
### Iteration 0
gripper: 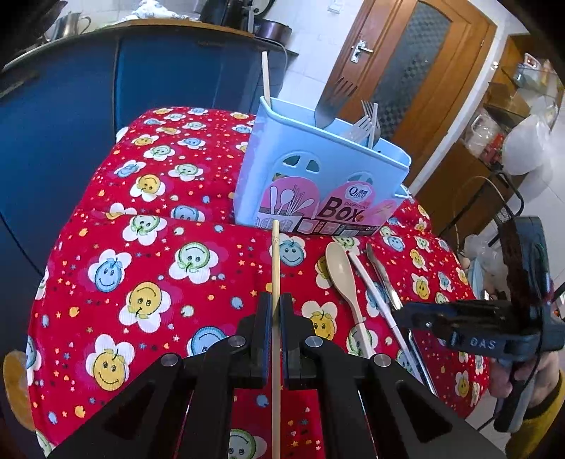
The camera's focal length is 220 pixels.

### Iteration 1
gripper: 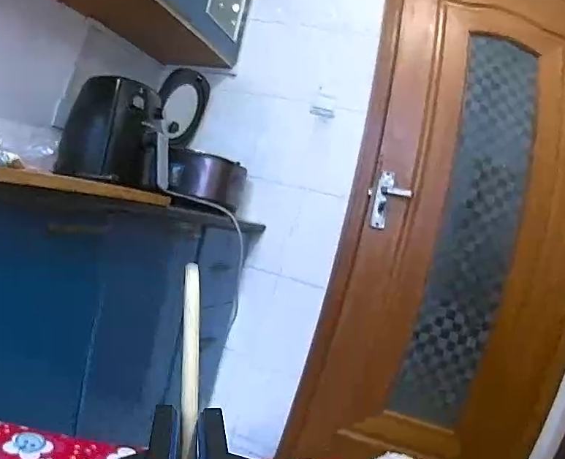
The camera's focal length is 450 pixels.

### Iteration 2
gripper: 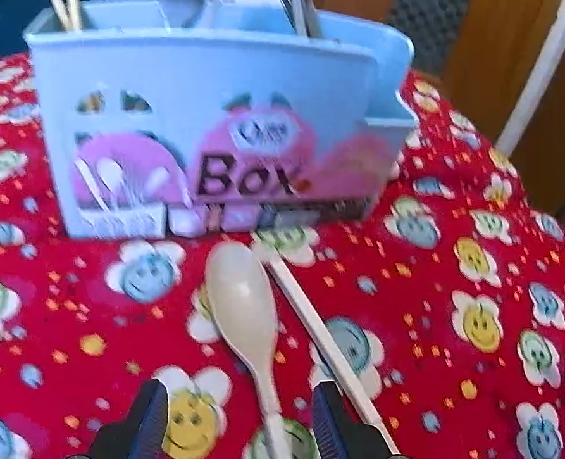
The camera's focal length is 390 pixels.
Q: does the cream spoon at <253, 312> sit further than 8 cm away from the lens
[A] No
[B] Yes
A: [B]
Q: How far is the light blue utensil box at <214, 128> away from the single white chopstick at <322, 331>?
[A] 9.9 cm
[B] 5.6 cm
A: [A]
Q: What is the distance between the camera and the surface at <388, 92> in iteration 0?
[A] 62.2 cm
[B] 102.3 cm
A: [B]
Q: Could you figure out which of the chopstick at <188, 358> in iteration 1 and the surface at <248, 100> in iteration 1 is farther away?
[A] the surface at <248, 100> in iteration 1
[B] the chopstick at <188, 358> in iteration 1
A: [A]
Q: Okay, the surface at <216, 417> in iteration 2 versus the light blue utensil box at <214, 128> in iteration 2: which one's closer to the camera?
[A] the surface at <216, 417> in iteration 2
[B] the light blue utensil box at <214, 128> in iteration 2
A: [A]
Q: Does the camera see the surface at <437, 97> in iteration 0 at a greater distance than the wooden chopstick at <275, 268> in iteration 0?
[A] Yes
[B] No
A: [A]
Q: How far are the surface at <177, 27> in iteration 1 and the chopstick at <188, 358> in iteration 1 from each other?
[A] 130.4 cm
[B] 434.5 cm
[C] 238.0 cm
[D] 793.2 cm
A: [A]
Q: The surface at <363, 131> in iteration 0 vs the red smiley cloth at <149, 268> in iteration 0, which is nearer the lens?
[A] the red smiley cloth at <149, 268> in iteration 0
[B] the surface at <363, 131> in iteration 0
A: [A]
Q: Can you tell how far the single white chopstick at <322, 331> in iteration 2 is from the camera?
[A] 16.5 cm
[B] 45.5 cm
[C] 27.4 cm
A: [A]
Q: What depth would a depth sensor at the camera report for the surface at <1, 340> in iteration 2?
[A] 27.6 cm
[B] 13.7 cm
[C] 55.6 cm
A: [B]
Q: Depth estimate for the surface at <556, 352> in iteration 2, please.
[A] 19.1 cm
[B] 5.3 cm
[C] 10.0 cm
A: [A]
